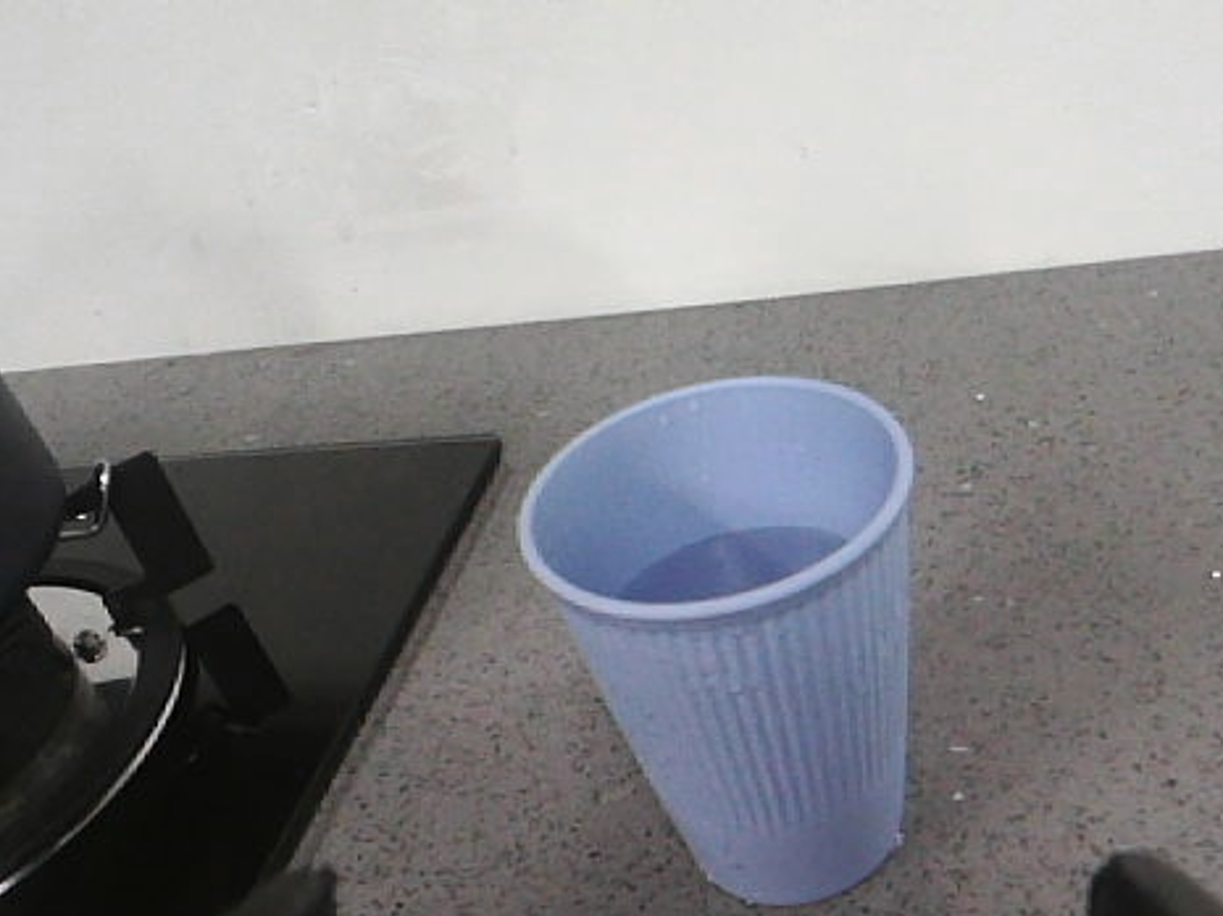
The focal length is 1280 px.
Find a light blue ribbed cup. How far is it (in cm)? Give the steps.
Position in the image: (719, 538)
Opposite edges: (708, 876), (717, 381)
Size in pixels = sqrt((717 - 708)^2 + (876 - 381)^2) = 495 px
Real size ≈ 11.8 cm
Depth = focal length * real size / size in pixels = 1280 * 11.8 / 495 = 30.5 cm
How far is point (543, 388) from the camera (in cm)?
53.2
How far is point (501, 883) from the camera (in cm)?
33.6
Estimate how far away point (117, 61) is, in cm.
52.8
